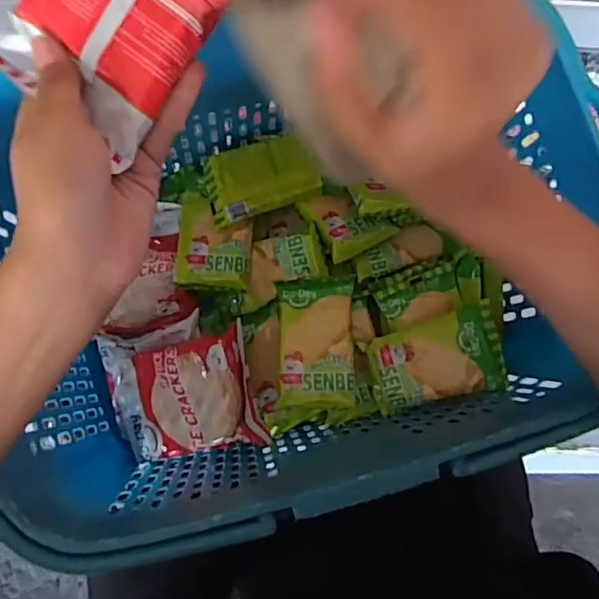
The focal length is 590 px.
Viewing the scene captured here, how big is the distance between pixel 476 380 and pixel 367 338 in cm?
8.6

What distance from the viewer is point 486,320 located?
41.3cm

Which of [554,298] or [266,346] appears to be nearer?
[554,298]

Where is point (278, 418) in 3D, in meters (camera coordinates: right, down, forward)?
(-0.016, 0.092, 0.453)

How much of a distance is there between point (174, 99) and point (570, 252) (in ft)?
0.670

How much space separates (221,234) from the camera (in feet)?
1.537

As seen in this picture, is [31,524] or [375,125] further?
[31,524]

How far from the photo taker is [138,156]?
0.278m

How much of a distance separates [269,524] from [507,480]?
0.326m

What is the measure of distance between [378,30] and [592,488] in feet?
3.553

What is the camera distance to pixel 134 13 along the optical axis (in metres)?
0.257

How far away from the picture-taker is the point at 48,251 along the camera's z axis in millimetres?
235

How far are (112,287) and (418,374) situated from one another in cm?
24.5

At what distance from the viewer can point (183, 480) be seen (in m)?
0.397

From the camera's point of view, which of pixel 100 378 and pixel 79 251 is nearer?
pixel 79 251

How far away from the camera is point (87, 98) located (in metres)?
0.273

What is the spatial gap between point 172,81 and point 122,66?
0.022 metres

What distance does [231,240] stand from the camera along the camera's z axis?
467mm

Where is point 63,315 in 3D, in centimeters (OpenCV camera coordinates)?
(-9.8, 0.7, 24.5)

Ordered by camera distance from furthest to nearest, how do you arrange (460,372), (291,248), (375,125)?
(291,248) → (460,372) → (375,125)

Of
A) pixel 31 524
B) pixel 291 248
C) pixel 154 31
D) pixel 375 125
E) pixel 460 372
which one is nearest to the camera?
pixel 375 125

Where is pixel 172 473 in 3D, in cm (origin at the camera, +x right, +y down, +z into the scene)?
(-9.0, 12.4, 41.8)

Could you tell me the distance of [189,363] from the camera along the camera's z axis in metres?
0.416
